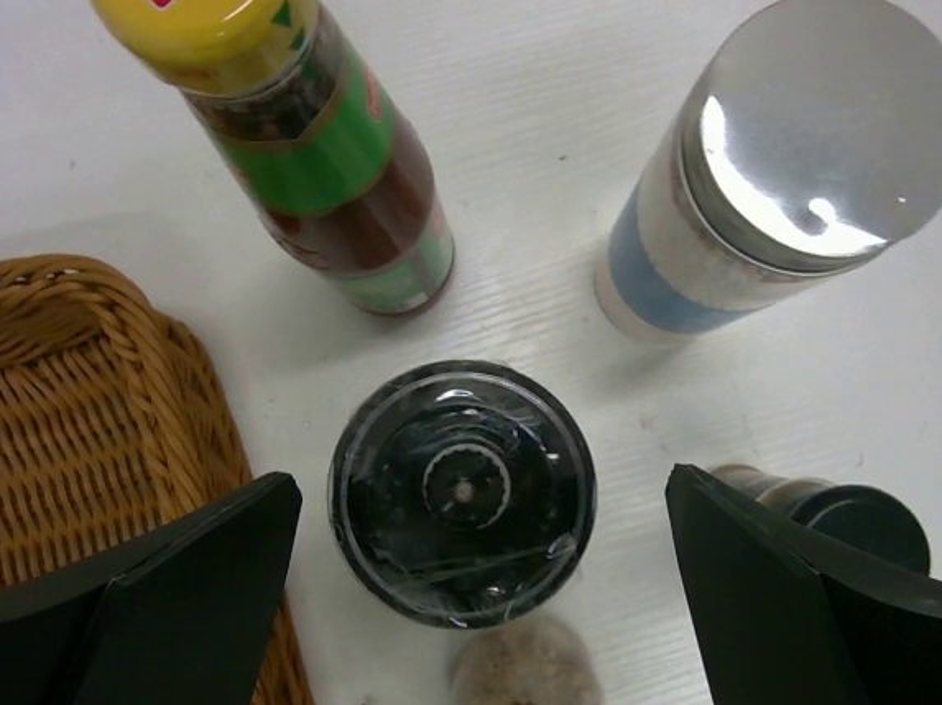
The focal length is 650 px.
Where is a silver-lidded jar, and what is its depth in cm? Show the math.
Location: (812, 148)
Endpoints: (714, 58), (824, 278)
Apparent size = √((824 − 714)² + (278 − 58)²) = 246 px
Actual size ≈ 5.3 cm
Distance = focal length × actual size / apparent size = 650 × 5.3 / 246 = 14.0 cm
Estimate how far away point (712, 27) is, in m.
0.286
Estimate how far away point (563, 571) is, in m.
0.150
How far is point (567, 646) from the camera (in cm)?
27.2
